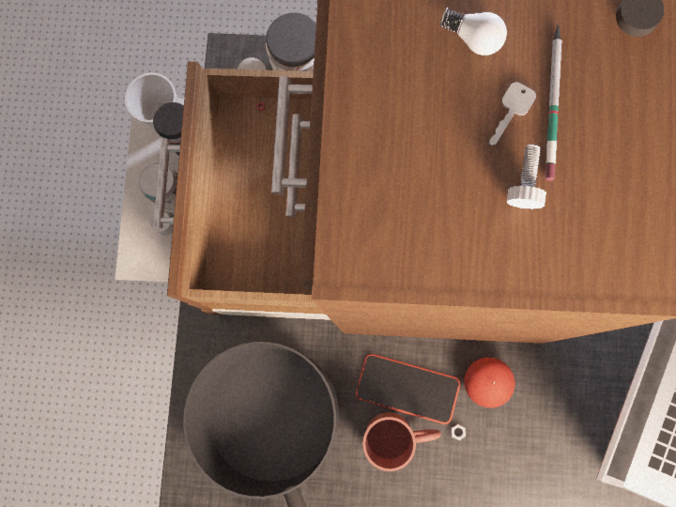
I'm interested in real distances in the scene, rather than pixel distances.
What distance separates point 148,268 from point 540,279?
692mm

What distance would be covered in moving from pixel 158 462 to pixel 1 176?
924 millimetres

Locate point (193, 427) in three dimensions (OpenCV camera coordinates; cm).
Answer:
(-19.4, 23.5, 97.3)

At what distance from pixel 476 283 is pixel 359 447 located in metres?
0.538

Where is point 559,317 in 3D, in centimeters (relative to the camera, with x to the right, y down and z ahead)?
(19.0, 5.5, 61.8)

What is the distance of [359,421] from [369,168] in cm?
54.9

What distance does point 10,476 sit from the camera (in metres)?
1.924

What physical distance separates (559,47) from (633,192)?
0.132m

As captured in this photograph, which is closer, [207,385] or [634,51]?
[634,51]

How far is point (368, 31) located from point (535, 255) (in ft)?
0.761

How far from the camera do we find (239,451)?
103.9 centimetres

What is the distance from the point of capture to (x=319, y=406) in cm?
104.3

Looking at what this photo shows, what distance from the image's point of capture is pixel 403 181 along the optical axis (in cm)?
58.4

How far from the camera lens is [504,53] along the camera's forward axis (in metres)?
0.597

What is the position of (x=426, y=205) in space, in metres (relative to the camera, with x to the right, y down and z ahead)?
(0.071, -0.039, 0.580)

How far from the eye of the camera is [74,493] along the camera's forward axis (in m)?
1.906

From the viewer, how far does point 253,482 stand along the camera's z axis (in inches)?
39.74

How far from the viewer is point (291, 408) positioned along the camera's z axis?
1.044m

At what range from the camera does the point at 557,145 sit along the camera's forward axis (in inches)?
22.88

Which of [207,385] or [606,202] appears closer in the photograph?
[606,202]
